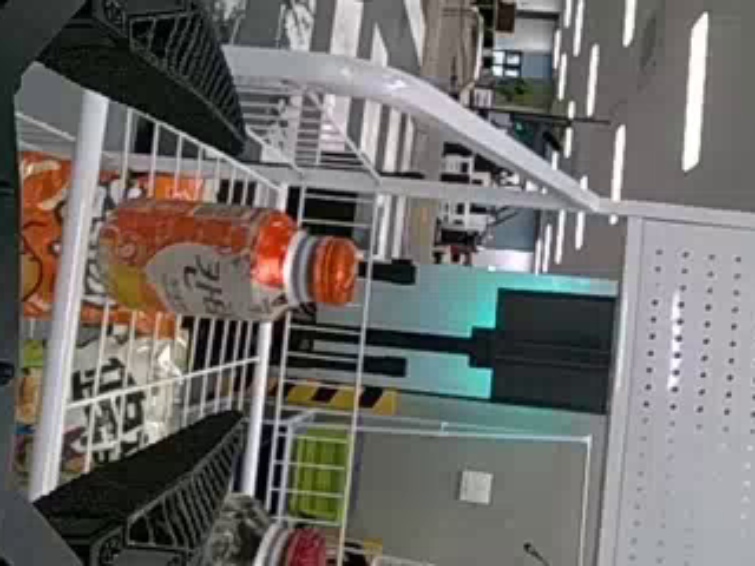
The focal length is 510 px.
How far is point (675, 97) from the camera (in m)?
4.622
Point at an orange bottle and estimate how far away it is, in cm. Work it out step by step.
Position in the image: (204, 260)
Opposite edges: (101, 250), (354, 272)
Size in pixels = sqrt((354 - 101)^2 + (272 - 250)^2) = 254 px
Physical size: about 13.6 cm
Depth = focal length * physical size / size in pixels = 510 * 13.6 / 254 = 27.3 cm
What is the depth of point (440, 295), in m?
2.224
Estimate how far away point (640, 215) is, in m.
0.488
